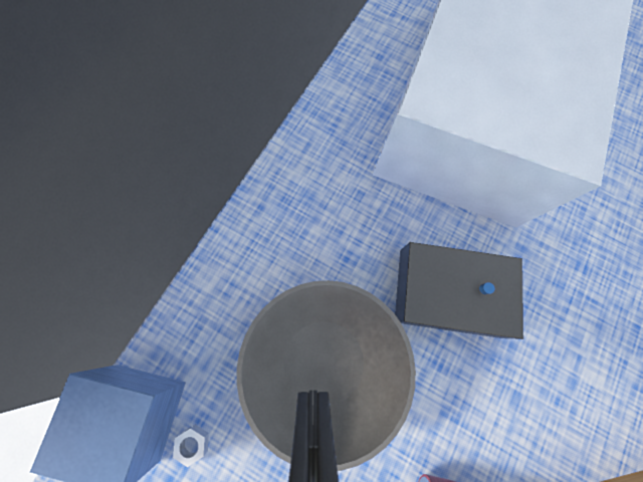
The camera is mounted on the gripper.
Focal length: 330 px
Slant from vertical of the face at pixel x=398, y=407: 10 degrees
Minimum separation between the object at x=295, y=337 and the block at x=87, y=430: 4 cm
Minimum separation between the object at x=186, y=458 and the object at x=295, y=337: 4 cm
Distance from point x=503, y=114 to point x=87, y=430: 30 cm
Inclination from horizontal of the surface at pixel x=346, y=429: 57 degrees
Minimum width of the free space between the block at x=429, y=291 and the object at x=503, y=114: 3 cm
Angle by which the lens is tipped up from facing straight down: 15 degrees
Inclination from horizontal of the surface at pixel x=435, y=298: 0 degrees
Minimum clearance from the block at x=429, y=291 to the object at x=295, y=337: 1 cm
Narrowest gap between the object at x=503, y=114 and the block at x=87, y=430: 21 cm
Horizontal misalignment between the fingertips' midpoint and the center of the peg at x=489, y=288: 13 cm
